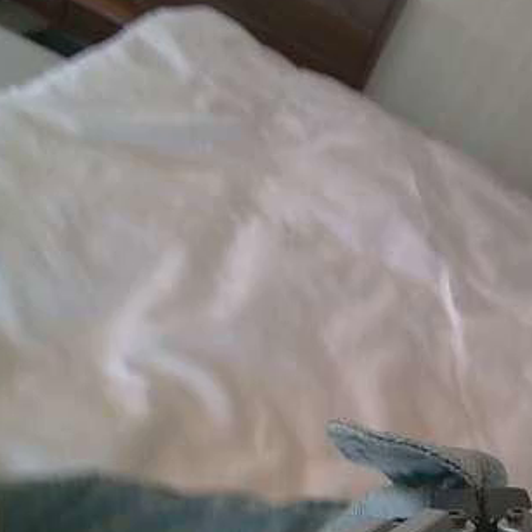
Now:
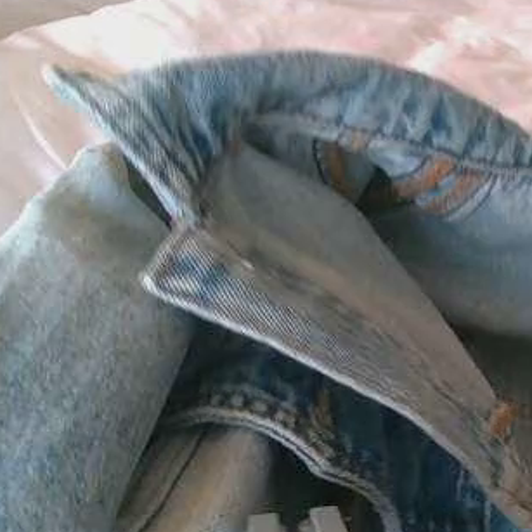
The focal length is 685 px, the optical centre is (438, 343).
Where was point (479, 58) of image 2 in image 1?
[300, 244]
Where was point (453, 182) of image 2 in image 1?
out of view
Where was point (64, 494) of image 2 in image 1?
out of view
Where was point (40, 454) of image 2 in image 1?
out of view
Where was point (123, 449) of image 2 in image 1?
out of view
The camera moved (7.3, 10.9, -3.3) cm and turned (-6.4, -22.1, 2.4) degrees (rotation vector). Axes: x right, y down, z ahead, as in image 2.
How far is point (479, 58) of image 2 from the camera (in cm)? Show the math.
Match in image 1: (300, 244)
Lens distortion: small
Without the rotation = (300, 244) rotated by (6.4, 22.1, -2.4) degrees = (562, 164)
Shift in y = 164 − 58 = 106 px
Pixels from centre = 164 − 343 = -179 px
Depth = (focal length × move down − pixels from centre × move ahead) / shift = (685 × 10.9 − (-179) × (-3.3)) / 106 = (7466.5 − 590.7) / 106 = 6875.8 / 106 = 64.9 cm
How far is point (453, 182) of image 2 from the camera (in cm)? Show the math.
Match in image 1: out of view, so can't triangulate
Depth ≈ 26.5 cm
